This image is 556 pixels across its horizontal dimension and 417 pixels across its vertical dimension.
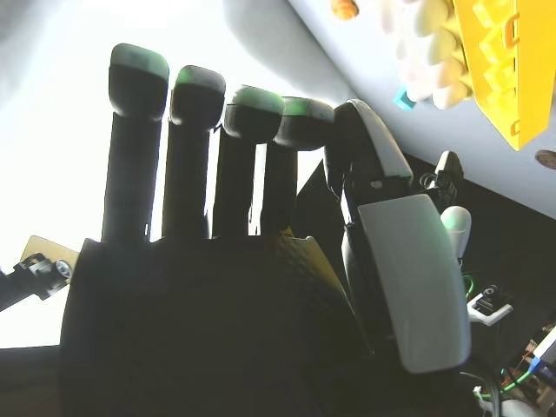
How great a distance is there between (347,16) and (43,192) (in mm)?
505

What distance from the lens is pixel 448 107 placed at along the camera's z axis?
0.351 meters

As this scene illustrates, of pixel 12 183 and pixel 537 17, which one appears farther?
pixel 12 183

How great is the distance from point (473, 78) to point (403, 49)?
0.273 feet

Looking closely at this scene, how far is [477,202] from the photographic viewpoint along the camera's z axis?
700 millimetres

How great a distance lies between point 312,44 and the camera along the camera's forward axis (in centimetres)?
53.4

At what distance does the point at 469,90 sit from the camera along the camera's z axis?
0.340m

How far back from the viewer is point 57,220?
1.359 ft

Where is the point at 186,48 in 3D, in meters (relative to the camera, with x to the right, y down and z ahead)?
(-0.144, -0.258, 0.412)

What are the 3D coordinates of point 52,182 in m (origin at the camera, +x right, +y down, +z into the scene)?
(-0.333, -0.049, 0.388)

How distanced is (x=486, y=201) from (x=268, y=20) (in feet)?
2.170

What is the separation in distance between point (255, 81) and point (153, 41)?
18.6 centimetres

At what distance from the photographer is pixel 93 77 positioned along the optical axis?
1.184 ft

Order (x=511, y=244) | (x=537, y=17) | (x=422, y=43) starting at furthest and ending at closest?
(x=511, y=244) → (x=422, y=43) → (x=537, y=17)

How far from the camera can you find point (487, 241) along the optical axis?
68.6 centimetres

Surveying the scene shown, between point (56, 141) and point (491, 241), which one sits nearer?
point (56, 141)

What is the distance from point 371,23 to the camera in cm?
38.0

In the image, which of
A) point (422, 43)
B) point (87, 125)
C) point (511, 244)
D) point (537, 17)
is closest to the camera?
point (537, 17)

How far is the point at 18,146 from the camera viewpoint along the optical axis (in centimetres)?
34.8

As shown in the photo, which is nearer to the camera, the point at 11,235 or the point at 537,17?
the point at 537,17

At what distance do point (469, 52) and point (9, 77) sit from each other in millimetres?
517

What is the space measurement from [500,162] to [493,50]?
0.376 meters

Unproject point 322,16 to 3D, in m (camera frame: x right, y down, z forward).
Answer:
(0.069, -0.325, 0.437)
